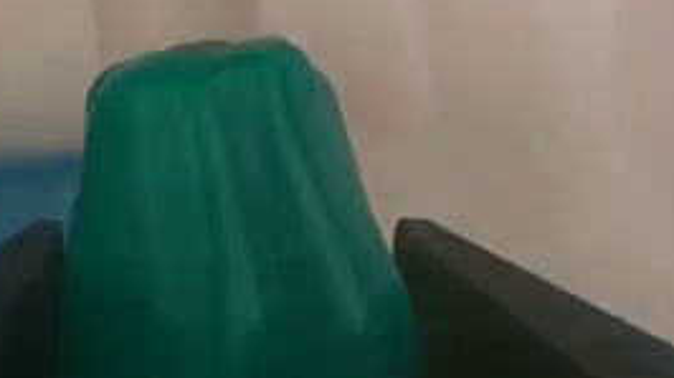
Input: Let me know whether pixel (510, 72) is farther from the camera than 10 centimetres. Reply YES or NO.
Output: YES.
